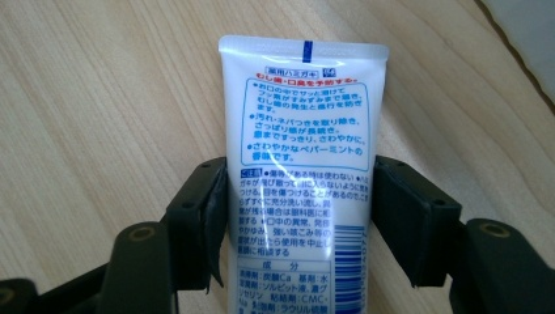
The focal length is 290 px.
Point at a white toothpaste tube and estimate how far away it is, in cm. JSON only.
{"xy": [305, 85], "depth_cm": 8.6}
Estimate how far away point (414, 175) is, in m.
0.079
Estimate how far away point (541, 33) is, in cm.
9.7
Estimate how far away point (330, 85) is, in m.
0.085
